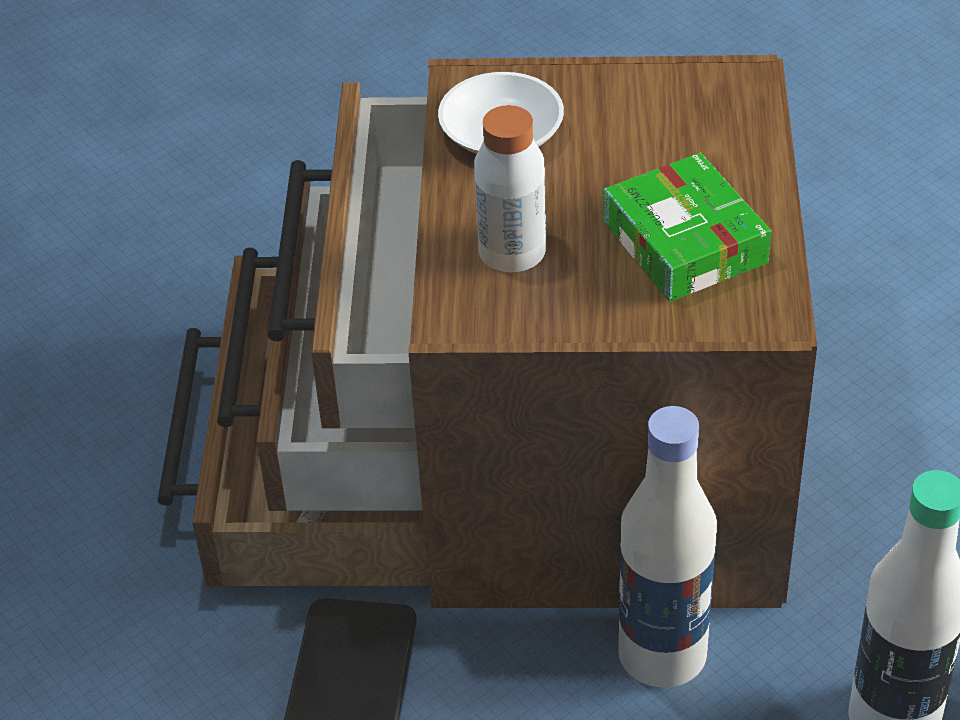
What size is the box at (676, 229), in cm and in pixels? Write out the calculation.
Actual size ~ 7.9 cm
Edge pixels: (626, 249), (745, 202)
Size in pixels = sqrt((745 - 626)**2 + (249 - 202)**2) = 128 px
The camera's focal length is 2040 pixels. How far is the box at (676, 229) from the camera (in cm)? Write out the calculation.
Distance from the camera = focal length * actual size / size in pixels = 2040 * 7.9 / 128 = 125.9 cm
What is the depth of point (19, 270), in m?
1.664
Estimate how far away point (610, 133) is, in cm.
136.2
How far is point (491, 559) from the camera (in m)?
1.374
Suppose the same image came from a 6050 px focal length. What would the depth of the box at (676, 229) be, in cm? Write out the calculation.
Distance from the camera = focal length * actual size / size in pixels = 6050 * 7.9 / 128 = 373.4 cm
